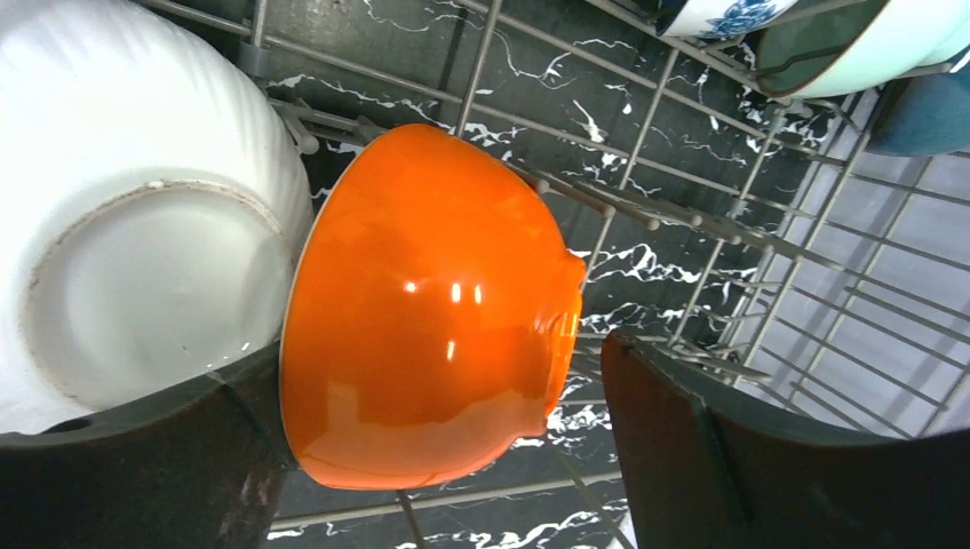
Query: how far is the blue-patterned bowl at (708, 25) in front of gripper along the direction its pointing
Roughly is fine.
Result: Counting only the direction the gripper points, the blue-patterned bowl at (708, 25) is ahead of the jaw tips by 12 cm.
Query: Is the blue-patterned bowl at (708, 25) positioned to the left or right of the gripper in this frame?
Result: With respect to the fingers, the blue-patterned bowl at (708, 25) is located on the right.
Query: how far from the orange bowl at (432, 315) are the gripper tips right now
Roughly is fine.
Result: Right now, the orange bowl at (432, 315) is 4 cm from the gripper tips.
